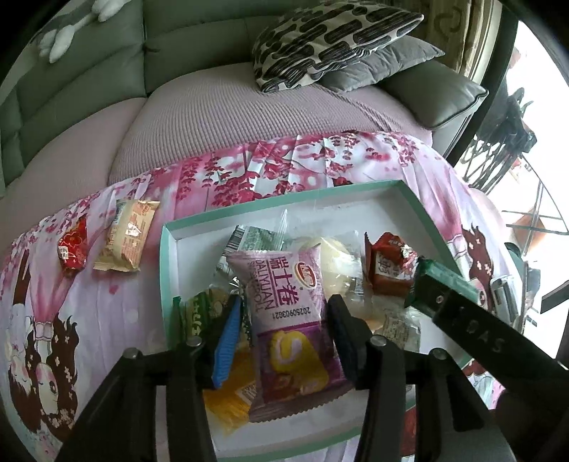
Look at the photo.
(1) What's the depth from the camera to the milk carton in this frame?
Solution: This image doesn't seem to have a milk carton in it.
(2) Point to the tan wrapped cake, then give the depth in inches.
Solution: column 126, row 236, 7.5 inches
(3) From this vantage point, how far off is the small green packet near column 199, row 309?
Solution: Around 6.3 inches.
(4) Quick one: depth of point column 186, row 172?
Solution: Around 10.7 inches.
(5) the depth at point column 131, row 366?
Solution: Around 2.3 inches.
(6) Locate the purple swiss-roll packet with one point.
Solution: column 288, row 313
